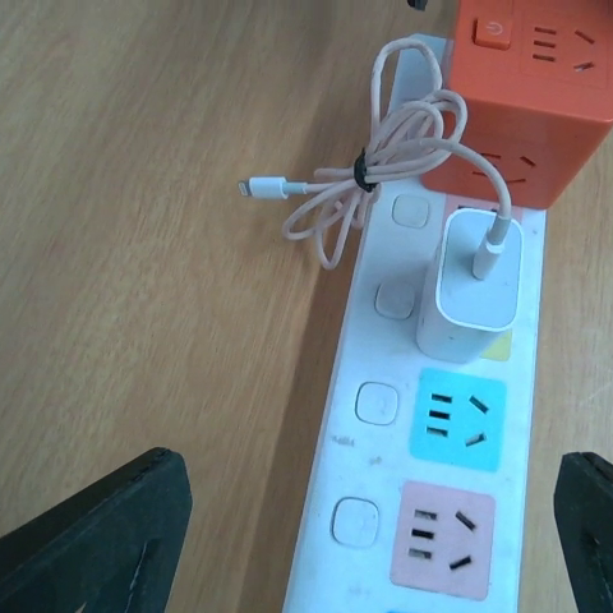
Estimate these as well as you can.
- To move the pink outlet closer to the middle of the picture, which way would it have to go, right or left?
A: right
B: left
- B
- Which direction, left or right, would a camera pan that heads toward the white charger?
A: right
B: left
- A
- To centre the pink outlet in a zoomed-in view, which direction should the view window pan, left or right?
A: left
B: right
- B
